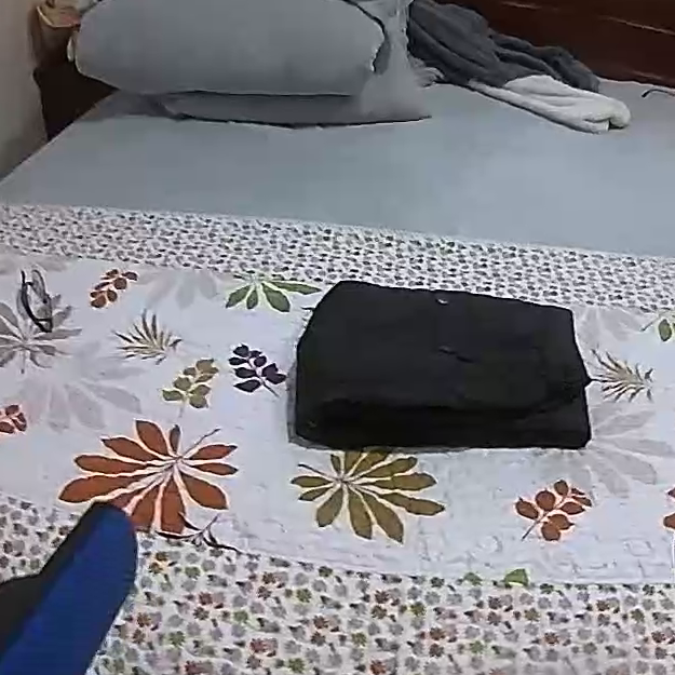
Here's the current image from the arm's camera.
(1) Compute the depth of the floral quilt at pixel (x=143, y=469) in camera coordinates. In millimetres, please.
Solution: 619
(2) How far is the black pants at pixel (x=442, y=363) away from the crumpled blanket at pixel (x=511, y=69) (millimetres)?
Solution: 1215
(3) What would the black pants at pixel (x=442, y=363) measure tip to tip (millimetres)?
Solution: 334
